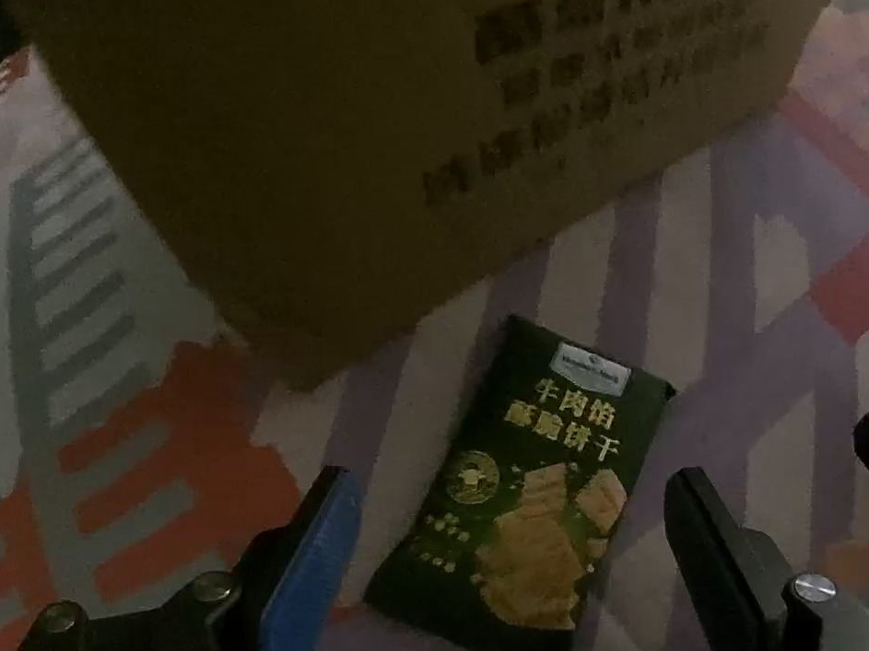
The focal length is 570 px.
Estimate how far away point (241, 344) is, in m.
0.167
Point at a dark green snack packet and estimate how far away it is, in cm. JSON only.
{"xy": [531, 503], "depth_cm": 13.4}
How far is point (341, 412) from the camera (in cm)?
15.7
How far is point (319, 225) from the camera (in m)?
0.108
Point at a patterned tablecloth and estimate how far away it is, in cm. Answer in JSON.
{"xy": [840, 221], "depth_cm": 19.0}
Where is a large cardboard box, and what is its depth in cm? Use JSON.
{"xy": [426, 11], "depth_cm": 8.3}
